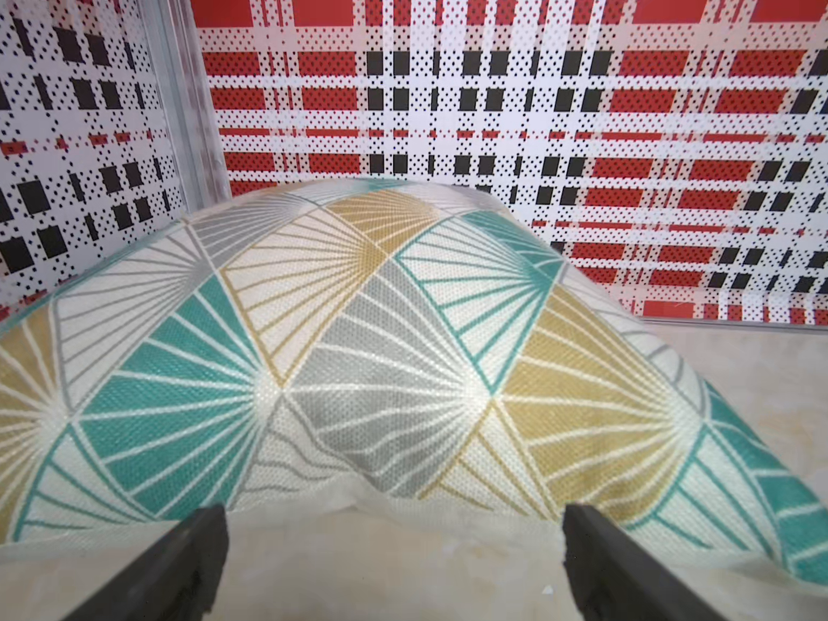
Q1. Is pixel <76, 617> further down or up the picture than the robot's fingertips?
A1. down

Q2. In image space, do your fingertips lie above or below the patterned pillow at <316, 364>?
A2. below

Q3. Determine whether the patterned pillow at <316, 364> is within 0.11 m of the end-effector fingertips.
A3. yes

